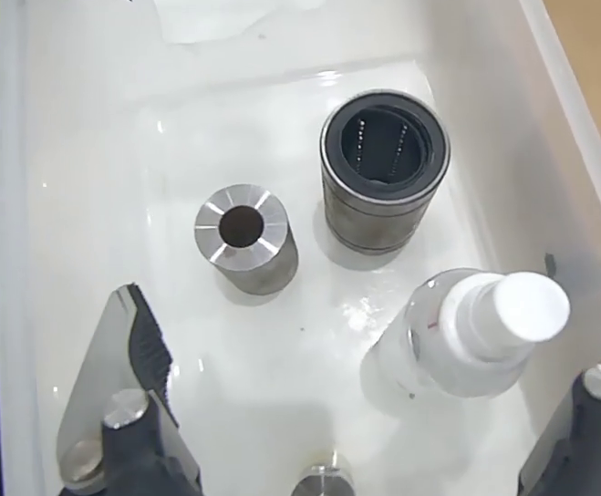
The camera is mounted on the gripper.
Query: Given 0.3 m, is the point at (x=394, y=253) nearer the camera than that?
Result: yes
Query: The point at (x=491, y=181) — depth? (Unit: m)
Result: 0.206 m
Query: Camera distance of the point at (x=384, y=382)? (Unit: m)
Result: 0.212 m
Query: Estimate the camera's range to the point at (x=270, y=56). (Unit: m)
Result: 0.250 m
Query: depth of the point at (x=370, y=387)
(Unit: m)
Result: 0.212 m
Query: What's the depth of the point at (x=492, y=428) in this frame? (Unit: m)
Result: 0.199 m
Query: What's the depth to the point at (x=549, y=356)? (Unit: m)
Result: 0.176 m
